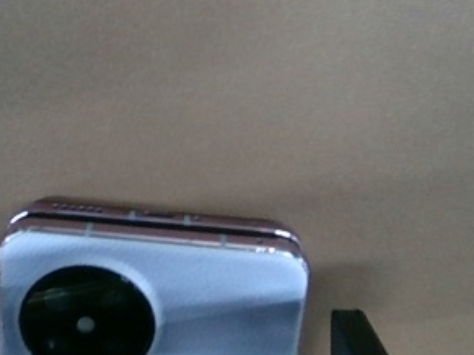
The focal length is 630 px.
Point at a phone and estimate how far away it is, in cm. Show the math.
Position in the image: (149, 323)
Edges: (0, 340), (296, 342)
Span in the image = sqrt((296 - 0)^2 + (342 - 340)^2) = 296 px
Actual span ≈ 6.7 cm
Distance from the camera = focal length * actual span / span in the image = 630 * 6.7 / 296 = 14.3 cm
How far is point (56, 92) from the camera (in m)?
0.145
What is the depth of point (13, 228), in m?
0.139
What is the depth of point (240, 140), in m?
0.149
